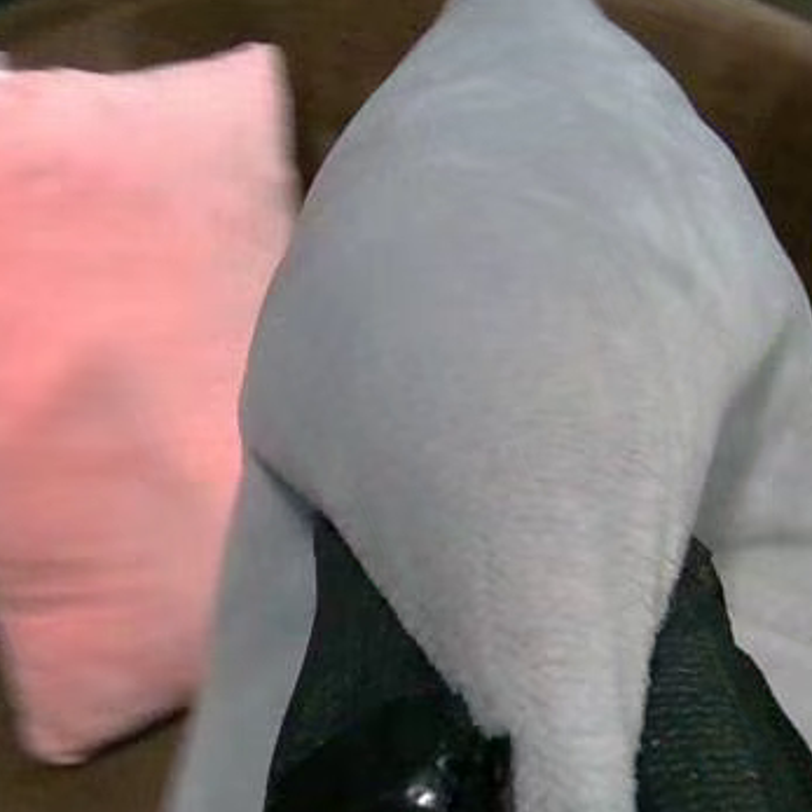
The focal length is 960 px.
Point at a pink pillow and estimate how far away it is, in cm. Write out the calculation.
Pixel: (73, 232)
Edge pixels: (39, 71), (85, 753)
Apparent size = sqrt((85 - 39)^2 + (753 - 71)^2) = 684 px
Actual size: about 37.3 cm
Distance = focal length * actual size / apparent size = 960 * 37.3 / 684 = 52.4 cm
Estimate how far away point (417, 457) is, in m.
0.066
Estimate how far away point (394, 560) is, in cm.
6.4
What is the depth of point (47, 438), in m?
0.498
